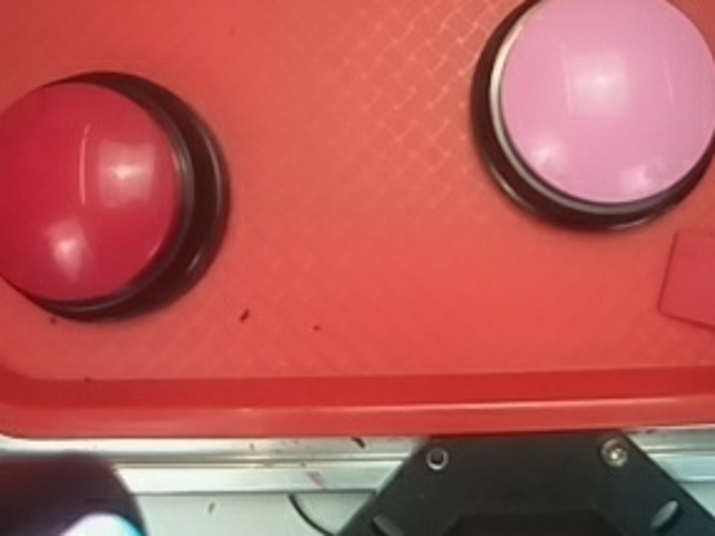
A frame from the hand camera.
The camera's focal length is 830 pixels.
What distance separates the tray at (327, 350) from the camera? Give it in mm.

298 mm

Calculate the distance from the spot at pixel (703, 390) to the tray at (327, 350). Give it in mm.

132 mm

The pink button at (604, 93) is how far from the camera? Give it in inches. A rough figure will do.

10 in

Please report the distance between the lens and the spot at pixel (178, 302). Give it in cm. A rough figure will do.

30 cm

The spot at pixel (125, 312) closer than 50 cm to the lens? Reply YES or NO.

YES

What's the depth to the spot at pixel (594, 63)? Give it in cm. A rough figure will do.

26 cm

